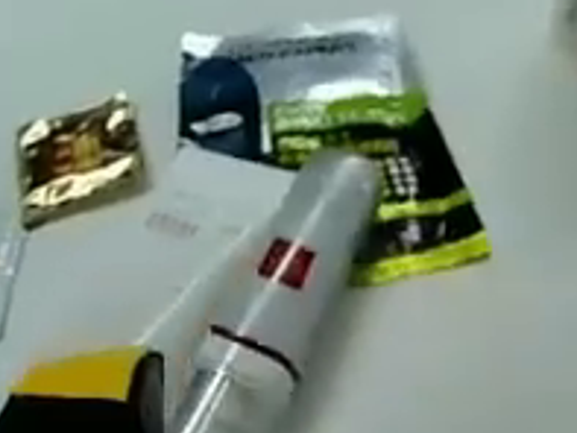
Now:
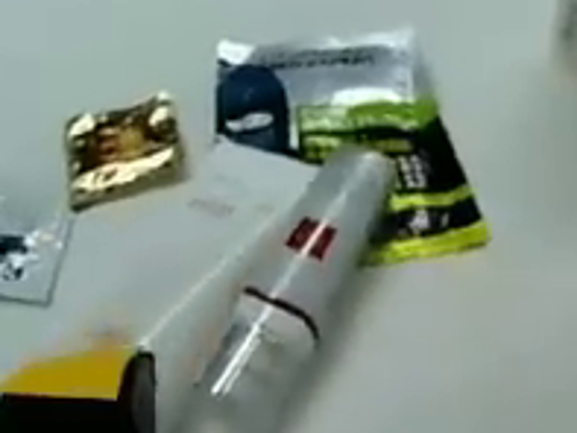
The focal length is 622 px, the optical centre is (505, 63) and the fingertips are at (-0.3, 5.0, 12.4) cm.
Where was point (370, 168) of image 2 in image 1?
[352, 174]
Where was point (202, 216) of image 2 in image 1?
[163, 236]
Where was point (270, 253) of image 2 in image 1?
[239, 280]
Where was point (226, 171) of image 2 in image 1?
[189, 184]
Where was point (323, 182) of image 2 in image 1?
[299, 193]
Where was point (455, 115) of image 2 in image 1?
[447, 108]
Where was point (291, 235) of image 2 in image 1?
[263, 258]
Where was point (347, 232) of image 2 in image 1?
[326, 252]
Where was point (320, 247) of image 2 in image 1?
[295, 271]
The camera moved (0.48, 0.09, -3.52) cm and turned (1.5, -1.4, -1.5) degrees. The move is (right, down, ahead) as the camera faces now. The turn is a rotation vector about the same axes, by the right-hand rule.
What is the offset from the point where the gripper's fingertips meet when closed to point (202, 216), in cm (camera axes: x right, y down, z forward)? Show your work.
In image 1: (163, 236)
Lens distortion: too large to triangulate
Estimated depth ≈ 23.8 cm
Right of the camera ≈ -13.0 cm
Down from the camera ≈ 6.6 cm
Offset = (right, down, depth) − fingertips = (-13.0, 6.6, 23.8) − (-0.3, 5.0, 12.4) = (-12.7, 1.6, 11.4) cm
Between the fingers? no
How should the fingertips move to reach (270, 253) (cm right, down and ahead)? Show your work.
In image 1: (239, 280)
Lens distortion: too large to triangulate
Estimated depth ≈ 20.5 cm
Right of the camera ≈ -8.4 cm
Down from the camera ≈ 6.8 cm
Offset = (right, down, depth) − fingertips = (-8.4, 6.8, 20.5) − (-0.3, 5.0, 12.4) = (-8.1, 1.8, 8.1) cm
Between the fingers? no
